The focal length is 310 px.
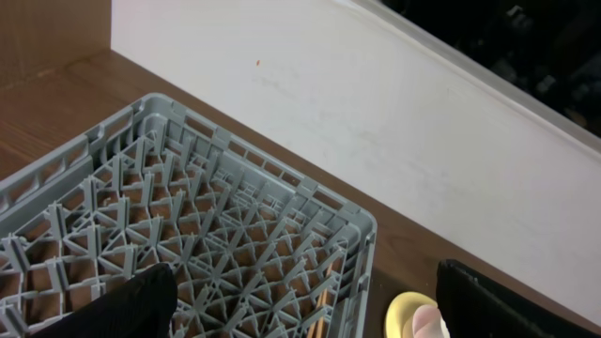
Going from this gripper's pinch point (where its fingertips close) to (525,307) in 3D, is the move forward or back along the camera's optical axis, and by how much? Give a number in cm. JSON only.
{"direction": "back", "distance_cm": 3.0}

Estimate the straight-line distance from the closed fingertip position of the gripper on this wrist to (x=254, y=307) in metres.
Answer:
0.422

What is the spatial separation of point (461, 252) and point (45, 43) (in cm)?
103.5

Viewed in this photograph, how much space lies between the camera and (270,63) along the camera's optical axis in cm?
64.8

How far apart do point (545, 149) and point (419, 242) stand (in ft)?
1.066

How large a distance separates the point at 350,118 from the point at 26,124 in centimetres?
60.6

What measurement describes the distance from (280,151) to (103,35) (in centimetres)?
49.1

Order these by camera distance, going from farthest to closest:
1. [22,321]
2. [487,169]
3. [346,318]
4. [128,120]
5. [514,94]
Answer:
[487,169], [514,94], [128,120], [346,318], [22,321]

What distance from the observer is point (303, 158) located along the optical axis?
2.506ft

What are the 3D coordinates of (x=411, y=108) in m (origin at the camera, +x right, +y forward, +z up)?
(0.222, 0.619, 0.124)

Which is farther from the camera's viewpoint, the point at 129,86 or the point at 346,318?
the point at 129,86

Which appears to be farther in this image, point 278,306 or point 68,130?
point 68,130

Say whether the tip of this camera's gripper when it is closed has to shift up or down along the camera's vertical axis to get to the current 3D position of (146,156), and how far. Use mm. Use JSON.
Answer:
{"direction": "up", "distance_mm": 58}

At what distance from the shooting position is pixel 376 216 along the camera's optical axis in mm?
737

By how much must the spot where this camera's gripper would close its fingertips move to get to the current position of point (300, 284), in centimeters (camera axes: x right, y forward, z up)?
(-0.2, 43.0, -16.6)

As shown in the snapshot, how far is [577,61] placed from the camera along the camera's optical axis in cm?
57.1

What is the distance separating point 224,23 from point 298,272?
0.514 metres

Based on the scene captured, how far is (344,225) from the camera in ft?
1.997

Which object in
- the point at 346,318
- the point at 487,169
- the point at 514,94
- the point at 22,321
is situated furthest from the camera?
the point at 487,169

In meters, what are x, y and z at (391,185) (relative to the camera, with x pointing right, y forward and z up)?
(0.214, 0.739, -0.039)

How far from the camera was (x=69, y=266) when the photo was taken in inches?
16.11

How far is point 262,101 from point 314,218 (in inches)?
11.59

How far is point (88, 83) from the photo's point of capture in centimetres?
64.7

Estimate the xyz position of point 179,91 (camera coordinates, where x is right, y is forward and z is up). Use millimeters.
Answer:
(-299, 740, 190)

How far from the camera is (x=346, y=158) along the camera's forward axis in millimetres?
730

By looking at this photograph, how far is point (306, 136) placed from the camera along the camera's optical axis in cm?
72.6

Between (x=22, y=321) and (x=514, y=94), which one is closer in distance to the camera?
(x=22, y=321)
